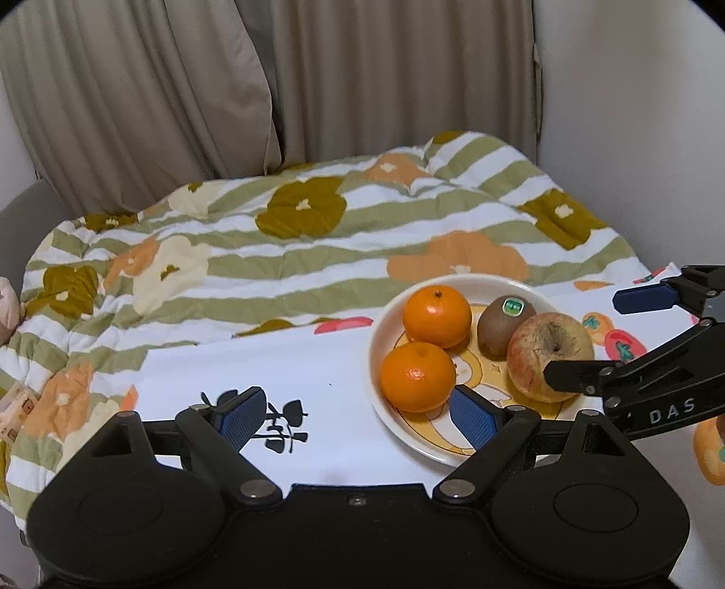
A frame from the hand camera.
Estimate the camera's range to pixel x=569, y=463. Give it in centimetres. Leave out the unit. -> 6.2
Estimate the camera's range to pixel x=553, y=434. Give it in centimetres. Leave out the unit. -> 8.5
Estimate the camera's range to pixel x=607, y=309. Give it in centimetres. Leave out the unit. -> 30.8
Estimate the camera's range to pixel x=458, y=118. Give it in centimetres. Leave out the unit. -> 111.5
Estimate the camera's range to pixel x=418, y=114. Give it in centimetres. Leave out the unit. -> 109.8
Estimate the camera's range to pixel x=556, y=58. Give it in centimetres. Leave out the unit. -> 78.0
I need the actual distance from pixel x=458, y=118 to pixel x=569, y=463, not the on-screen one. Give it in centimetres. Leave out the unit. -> 136.7
